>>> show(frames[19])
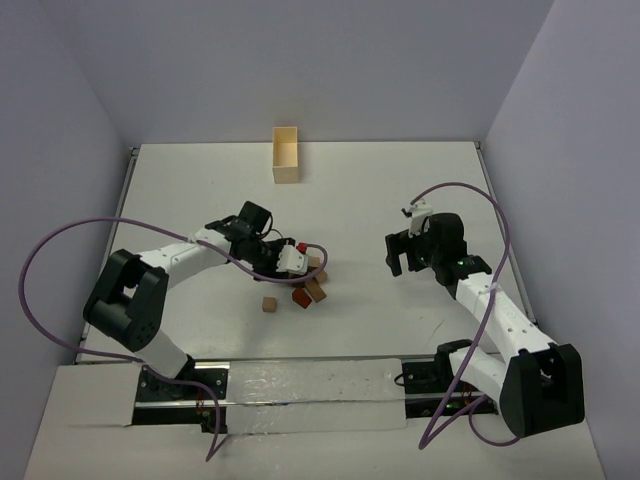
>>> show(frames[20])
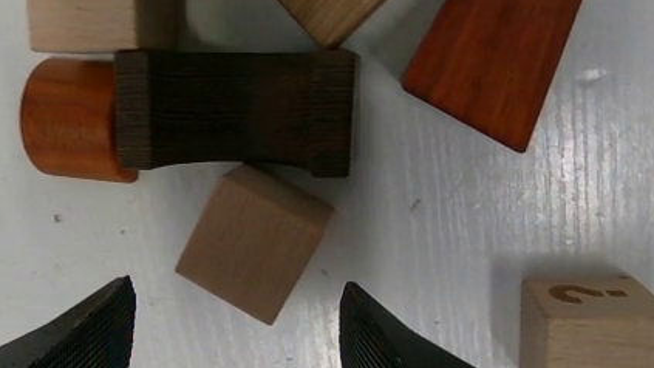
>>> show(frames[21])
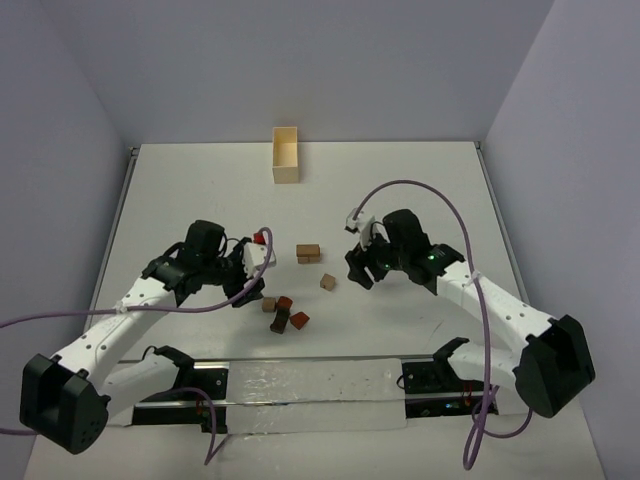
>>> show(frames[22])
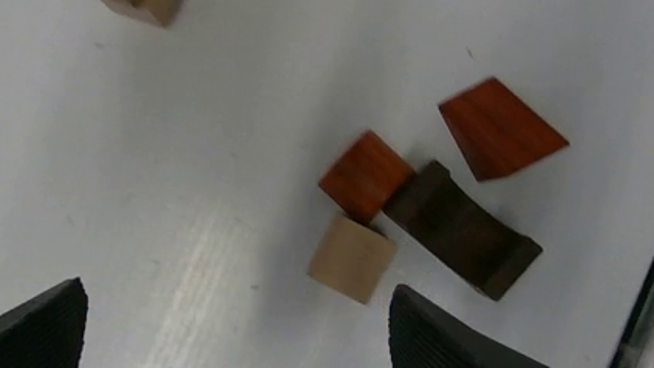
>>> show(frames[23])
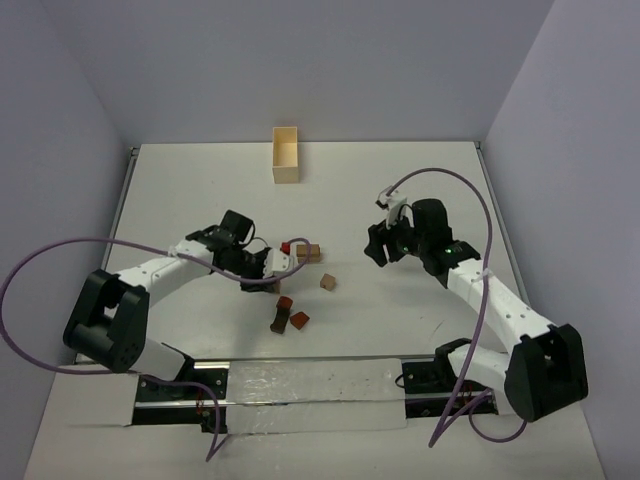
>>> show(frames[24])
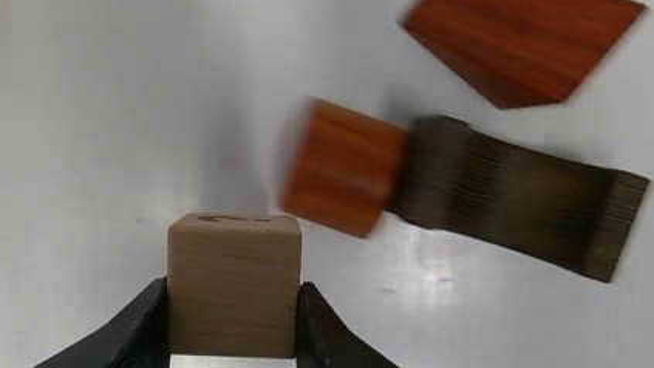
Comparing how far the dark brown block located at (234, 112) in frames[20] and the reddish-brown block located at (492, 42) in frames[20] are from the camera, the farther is the dark brown block.
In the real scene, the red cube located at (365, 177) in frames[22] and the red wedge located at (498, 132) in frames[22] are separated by 0.06m, point to point.
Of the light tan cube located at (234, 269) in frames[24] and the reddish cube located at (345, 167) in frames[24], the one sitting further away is the reddish cube.
